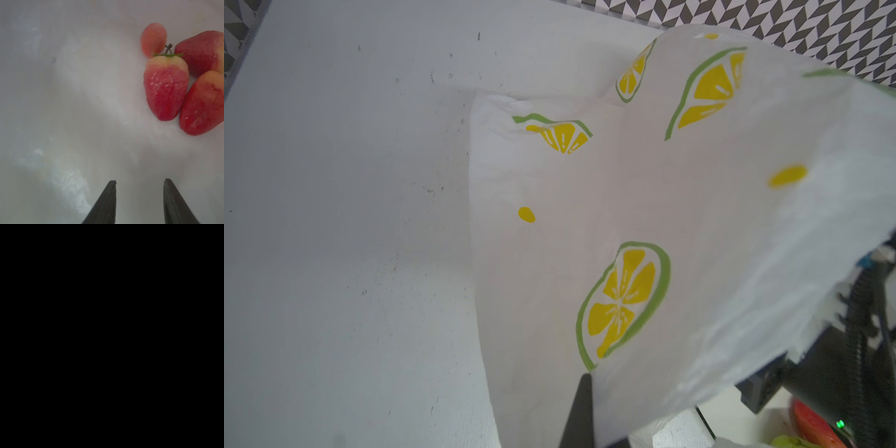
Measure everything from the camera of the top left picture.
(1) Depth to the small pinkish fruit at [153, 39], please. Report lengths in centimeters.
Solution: 16
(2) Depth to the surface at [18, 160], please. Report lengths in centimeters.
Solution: 17
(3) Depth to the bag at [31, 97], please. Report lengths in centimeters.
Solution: 20
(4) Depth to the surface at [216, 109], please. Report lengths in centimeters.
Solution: 12
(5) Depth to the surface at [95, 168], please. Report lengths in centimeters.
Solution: 16
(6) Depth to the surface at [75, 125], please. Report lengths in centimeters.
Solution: 18
